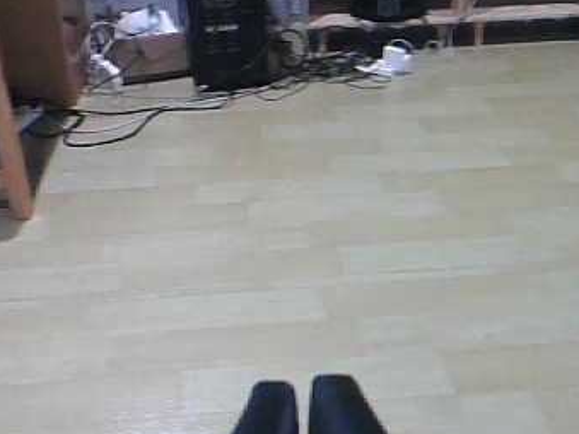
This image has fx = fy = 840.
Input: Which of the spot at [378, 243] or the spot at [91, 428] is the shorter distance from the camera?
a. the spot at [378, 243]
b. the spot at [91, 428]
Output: b
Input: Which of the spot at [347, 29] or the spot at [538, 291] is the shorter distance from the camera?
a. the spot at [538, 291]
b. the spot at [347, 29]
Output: a
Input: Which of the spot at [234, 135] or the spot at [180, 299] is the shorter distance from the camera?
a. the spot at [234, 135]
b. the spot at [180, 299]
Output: b
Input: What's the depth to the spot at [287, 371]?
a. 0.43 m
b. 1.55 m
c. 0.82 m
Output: b
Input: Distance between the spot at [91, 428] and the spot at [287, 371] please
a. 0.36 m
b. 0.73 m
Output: a
